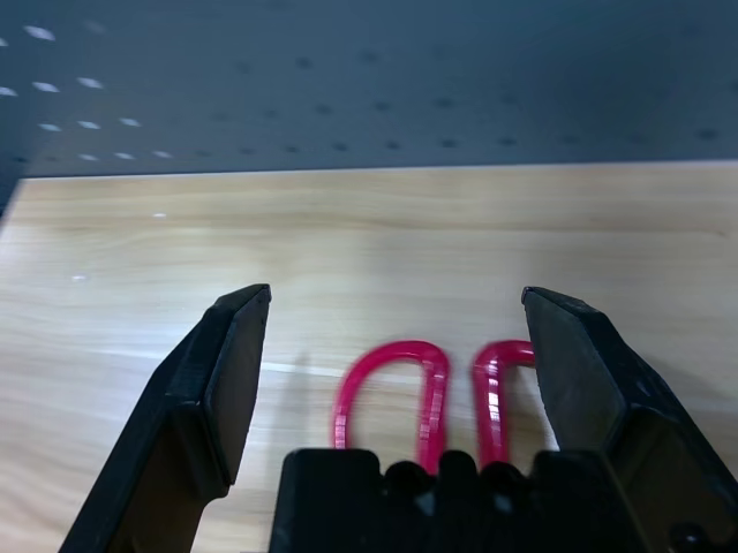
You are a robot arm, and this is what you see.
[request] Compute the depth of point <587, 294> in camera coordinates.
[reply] 16.8 cm
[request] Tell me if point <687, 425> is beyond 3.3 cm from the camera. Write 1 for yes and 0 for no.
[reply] 1
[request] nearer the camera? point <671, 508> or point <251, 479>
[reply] point <671, 508>
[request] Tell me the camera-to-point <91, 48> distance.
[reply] 15.8 cm
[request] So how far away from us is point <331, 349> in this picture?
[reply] 18.4 cm
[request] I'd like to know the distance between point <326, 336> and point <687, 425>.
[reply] 13.3 cm
